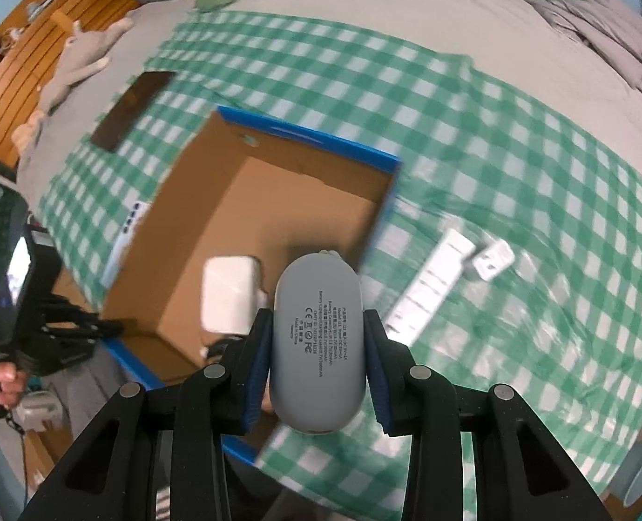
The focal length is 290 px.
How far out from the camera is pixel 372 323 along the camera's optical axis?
103 millimetres

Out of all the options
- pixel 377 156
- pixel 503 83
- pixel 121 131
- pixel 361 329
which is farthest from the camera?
pixel 121 131

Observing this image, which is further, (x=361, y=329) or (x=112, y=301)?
(x=112, y=301)

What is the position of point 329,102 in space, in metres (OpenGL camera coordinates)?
(0.013, 0.238, -0.389)

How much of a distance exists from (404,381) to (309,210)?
1.004 feet

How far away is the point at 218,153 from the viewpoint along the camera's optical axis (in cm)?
33.4

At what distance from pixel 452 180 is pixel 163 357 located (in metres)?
0.42

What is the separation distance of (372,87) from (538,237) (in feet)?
1.06

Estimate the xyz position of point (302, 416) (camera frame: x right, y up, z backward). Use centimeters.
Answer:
(-0.6, -5.4, -9.0)

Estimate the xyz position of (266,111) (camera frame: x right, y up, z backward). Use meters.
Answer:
(-0.085, 0.235, -0.406)

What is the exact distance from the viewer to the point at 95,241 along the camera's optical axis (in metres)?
0.41

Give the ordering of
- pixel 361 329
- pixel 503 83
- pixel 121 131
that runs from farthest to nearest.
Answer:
pixel 121 131 → pixel 503 83 → pixel 361 329

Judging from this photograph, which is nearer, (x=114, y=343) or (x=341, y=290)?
(x=341, y=290)

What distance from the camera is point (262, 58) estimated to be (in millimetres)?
440

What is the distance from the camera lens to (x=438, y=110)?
354 millimetres

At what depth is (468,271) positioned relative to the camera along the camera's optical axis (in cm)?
29.5

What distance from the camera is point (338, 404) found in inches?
3.65

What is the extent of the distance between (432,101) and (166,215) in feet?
1.30

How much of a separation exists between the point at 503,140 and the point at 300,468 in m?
0.52

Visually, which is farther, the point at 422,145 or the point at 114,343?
the point at 422,145

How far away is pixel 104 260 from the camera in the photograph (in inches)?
15.71

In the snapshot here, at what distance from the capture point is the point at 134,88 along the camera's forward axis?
0.52m

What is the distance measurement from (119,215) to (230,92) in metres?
0.29
